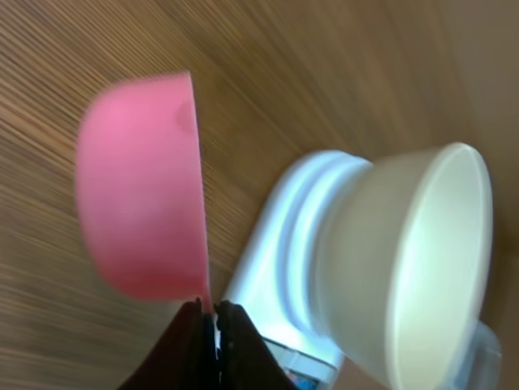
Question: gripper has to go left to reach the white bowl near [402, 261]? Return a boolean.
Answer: False

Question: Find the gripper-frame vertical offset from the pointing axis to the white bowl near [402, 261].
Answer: 34 millimetres down.

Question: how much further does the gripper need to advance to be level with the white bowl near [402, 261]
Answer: Approximately 71 millimetres.

